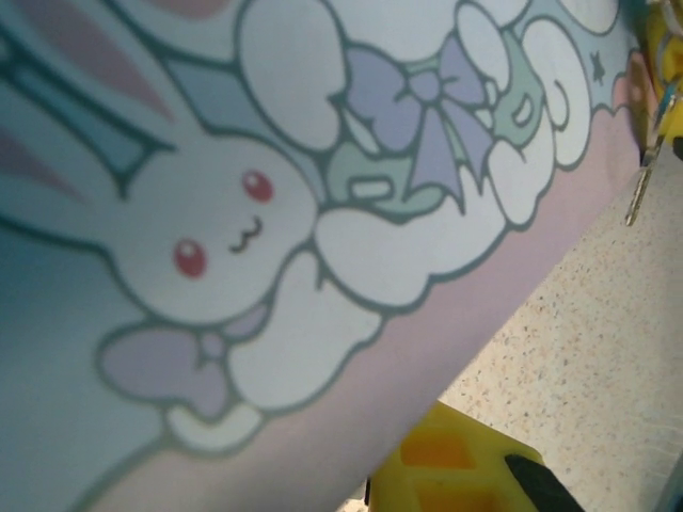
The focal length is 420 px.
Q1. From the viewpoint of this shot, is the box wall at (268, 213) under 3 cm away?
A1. no

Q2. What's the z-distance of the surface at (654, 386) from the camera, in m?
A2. 0.316 m

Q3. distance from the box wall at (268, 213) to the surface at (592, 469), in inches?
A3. 11.1 in

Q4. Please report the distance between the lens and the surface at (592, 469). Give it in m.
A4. 0.240 m

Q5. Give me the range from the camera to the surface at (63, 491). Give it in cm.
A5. 3.4 cm

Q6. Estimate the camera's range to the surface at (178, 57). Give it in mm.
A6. 38 mm

